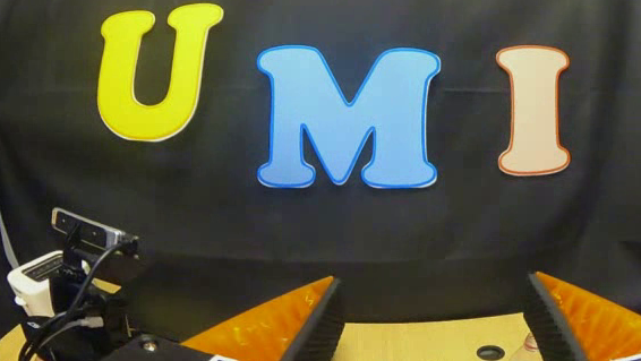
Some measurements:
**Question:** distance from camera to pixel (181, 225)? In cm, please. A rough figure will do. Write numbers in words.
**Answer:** Seventy-four centimetres

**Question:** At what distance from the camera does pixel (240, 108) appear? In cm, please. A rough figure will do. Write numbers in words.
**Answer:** Sixty-eight centimetres

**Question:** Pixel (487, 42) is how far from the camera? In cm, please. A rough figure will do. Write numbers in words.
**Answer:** Fifty-nine centimetres

